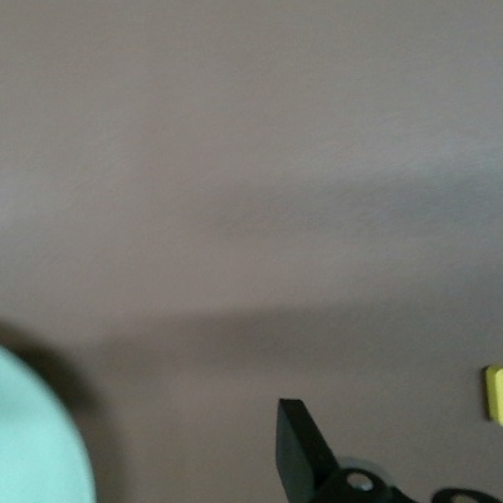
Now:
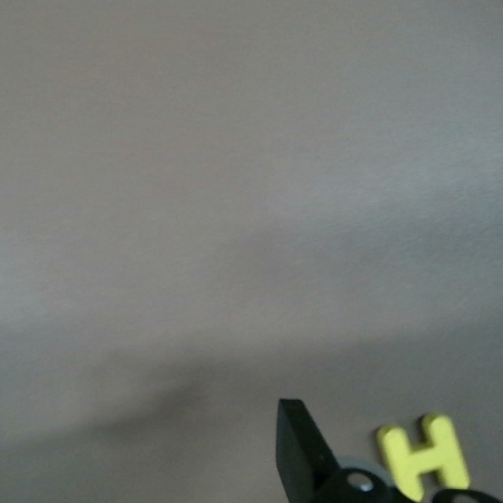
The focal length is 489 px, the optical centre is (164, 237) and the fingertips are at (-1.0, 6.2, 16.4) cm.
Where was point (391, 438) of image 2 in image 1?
[500, 375]
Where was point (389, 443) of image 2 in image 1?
[496, 378]
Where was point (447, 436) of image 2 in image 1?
out of view
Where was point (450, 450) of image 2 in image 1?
out of view
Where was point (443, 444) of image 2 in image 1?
out of view
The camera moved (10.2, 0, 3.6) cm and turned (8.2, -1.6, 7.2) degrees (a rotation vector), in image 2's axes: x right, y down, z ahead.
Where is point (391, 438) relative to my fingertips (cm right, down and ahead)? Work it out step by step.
Match in image 1: (500, 375)
Lens distortion: small
Without the rotation = (500, 375) rotated by (-8.2, 1.6, -7.2) degrees = (557, 410)
Shift in x = 557 - 391 = 166 px
Pixels from centre = 557 - 164 = 393 px
Depth = (focal length × move right - pixels from centre × move ahead) / shift = (489 × 10.2 - 393 × 3.6) / 166 = (4987.8 - 1414.8) / 166 = 3573 / 166 = 21.5 cm
Right of the camera = (x - centre x) × depth / focal length = (391 - 164) × 21.5 / 489 = 10.0 cm
Down from the camera = (y - centre y) × depth / focal length = (438 - 237) × 21.5 / 489 = 8.8 cm
From the fingertips = (right, down, depth) - fingertips = (10.0, 8.8, 21.5) - (-1.0, 6.2, 16.4) = (11.0, 2.6, 5.1) cm
Between the fingers? no
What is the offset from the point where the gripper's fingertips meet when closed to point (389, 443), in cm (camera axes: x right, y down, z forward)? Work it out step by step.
Match in image 1: (496, 378)
Lens distortion: small
Without the rotation = (496, 378) rotated by (-8.2, 1.6, -7.2) degrees = (554, 413)
Shift in x = 554 - 389 = 165 px
Pixels from centre = 554 - 164 = 390 px
Depth = (focal length × move right - pixels from centre × move ahead) / shift = (489 × 10.2 - 390 × 3.6) / 165 = (4987.8 - 1404) / 165 = 3583.8 / 165 = 21.7 cm
Right of the camera = (x - centre x) × depth / focal length = (389 - 164) × 21.7 / 489 = 10.0 cm
Down from the camera = (y - centre y) × depth / focal length = (443 - 237) × 21.7 / 489 = 9.1 cm
From the fingertips = (right, down, depth) - fingertips = (10.0, 9.1, 21.7) - (-1.0, 6.2, 16.4) = (11.0, 2.9, 5.3) cm
Between the fingers? no
